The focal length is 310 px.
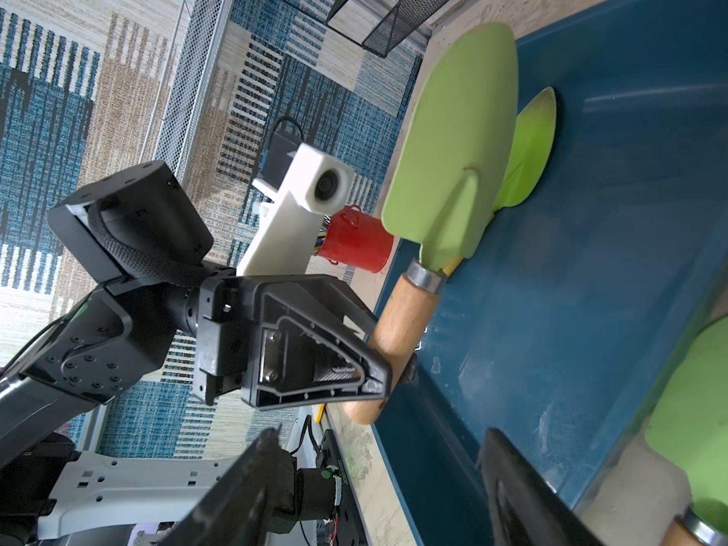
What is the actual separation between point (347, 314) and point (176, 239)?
0.12 m

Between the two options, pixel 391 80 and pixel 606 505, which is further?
pixel 391 80

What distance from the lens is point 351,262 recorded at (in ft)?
1.76

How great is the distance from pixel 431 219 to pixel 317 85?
61.1 centimetres

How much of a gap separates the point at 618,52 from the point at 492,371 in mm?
243

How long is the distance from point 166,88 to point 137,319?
509 mm

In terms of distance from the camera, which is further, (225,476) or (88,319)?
(88,319)

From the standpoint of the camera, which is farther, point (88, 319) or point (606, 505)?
point (88, 319)

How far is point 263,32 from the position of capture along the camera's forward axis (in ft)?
1.91

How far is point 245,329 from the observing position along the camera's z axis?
18.2 cm

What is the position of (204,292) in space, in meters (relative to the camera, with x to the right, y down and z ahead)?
(-0.088, 0.010, 0.176)

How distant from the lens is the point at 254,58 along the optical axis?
58.8 centimetres

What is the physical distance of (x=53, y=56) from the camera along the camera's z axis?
0.51m

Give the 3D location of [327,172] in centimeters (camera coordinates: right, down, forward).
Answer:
(-2.2, -5.7, 18.9)

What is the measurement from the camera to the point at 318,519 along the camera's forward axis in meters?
0.46

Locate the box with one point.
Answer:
(610, 237)

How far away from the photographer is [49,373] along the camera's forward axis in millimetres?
229

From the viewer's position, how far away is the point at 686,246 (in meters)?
0.17
